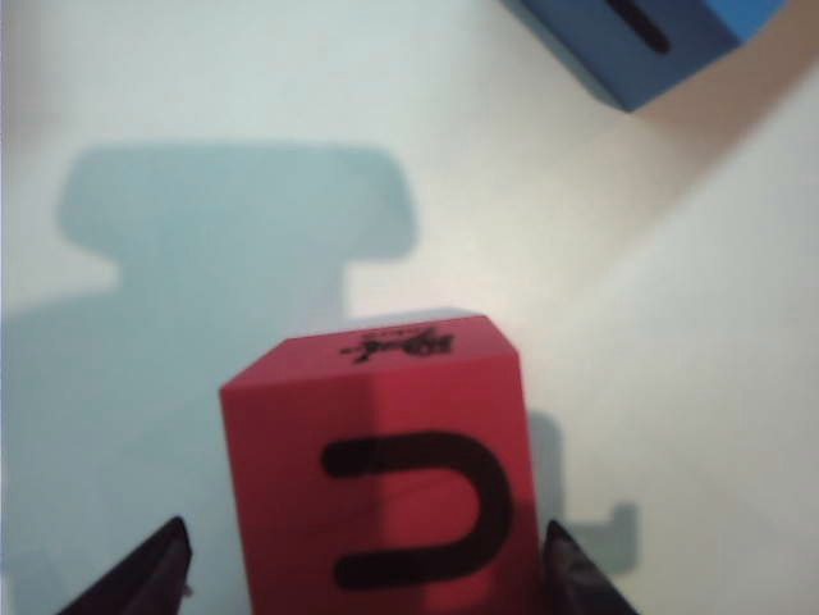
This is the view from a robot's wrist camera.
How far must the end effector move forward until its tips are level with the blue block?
5.7 cm
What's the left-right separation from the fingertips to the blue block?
Right: 5.1 cm
